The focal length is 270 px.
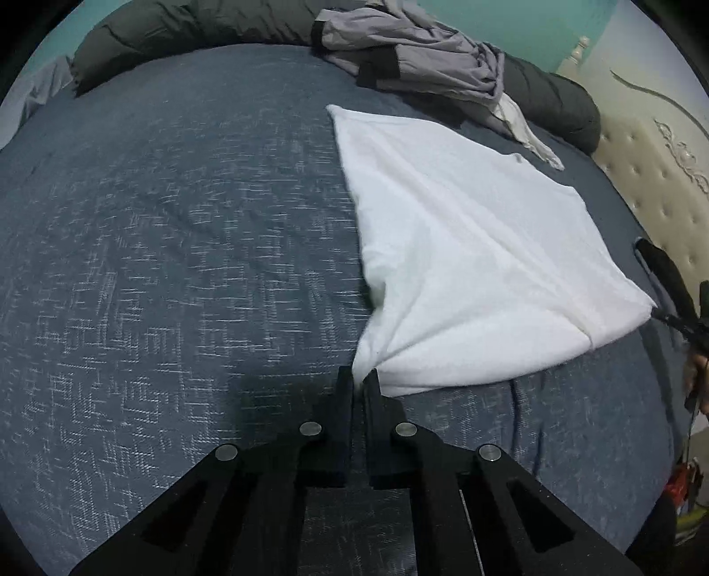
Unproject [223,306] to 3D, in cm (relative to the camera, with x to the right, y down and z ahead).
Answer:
(-7.5, 0.3, 14.4)

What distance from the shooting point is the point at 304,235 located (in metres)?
0.182

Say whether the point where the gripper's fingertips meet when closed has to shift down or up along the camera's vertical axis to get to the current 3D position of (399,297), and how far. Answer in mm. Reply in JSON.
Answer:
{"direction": "up", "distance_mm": 37}

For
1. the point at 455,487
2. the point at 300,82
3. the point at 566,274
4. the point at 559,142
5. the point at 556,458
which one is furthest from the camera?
the point at 559,142

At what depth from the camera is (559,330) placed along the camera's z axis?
18.7 cm

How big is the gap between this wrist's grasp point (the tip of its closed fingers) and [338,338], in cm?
3.2

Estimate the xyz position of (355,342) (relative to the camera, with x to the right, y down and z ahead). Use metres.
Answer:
(0.000, 0.025, 0.160)

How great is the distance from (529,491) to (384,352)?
3.99 inches

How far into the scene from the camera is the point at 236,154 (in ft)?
0.669

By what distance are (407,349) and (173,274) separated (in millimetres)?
148

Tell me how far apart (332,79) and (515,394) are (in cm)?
50.3

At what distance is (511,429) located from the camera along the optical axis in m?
0.160

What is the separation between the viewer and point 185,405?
115 mm

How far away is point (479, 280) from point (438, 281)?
0.117 feet

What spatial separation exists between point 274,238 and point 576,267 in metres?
0.345

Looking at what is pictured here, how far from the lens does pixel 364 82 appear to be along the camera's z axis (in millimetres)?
366

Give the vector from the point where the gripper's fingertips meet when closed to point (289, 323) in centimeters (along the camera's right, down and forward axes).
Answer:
(-3.7, -2.2, 2.2)

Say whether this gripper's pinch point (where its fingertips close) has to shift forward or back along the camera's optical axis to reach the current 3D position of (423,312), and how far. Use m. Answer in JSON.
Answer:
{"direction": "forward", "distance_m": 0.030}

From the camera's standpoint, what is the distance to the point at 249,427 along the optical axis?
12.1 cm

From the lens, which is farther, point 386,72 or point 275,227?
point 386,72

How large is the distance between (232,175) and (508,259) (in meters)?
0.243

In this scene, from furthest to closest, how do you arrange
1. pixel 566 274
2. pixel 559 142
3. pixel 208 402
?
1. pixel 559 142
2. pixel 566 274
3. pixel 208 402

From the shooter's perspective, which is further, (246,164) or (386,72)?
(386,72)

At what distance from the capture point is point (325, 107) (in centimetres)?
28.5

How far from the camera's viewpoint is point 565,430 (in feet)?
0.557

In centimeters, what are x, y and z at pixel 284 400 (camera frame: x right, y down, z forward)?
(-3.7, 5.2, 13.3)

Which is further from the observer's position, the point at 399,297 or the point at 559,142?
the point at 559,142
